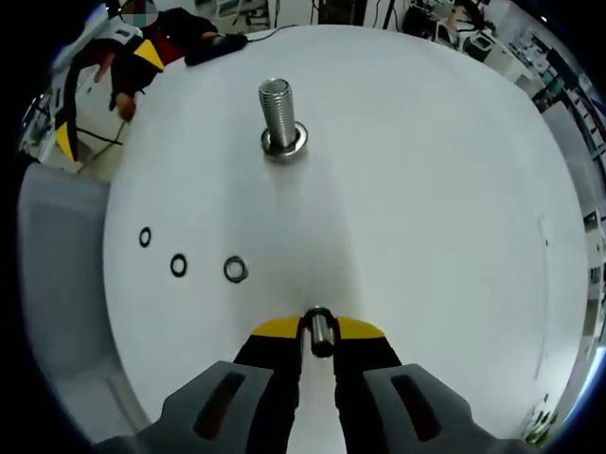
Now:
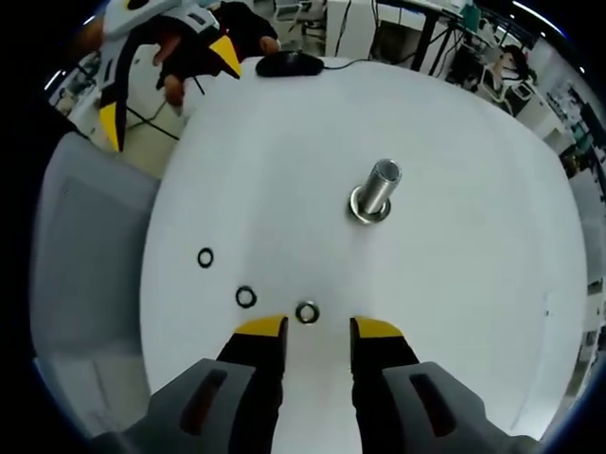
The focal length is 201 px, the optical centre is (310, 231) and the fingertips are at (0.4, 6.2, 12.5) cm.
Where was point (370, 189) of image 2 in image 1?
[271, 118]
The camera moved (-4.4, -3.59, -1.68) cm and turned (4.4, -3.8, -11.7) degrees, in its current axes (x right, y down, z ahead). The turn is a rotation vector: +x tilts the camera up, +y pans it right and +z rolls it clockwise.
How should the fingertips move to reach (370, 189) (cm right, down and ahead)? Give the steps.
In image 1: (271, 118)
Lens distortion: noticeable, but triangulation still works here
Without the rotation = (271, 118) rotated by (-4.4, 3.8, 11.7) degrees = (307, 134)
Disparity in x = 307 − 370 = -63 px
Pixels from centre = 307 − 310 = -3 px
Depth = (focal length × move right − pixels from centre × move ahead) / disparity = (201 × (-4.4) − (-3) × (-1.68)) / (-63) = (-884.4 − 5.04) / (-63) = -889.44 / (-63) = 14.1 cm
Right of the camera ≈ 4.4 cm
Down from the camera ≈ -3.1 cm
Offset = (right, down, depth) − fingertips = (4.4, -3.1, 14.1) − (0.4, 6.2, 12.5) = (4.0, -9.3, 1.6) cm
Between the fingers? no
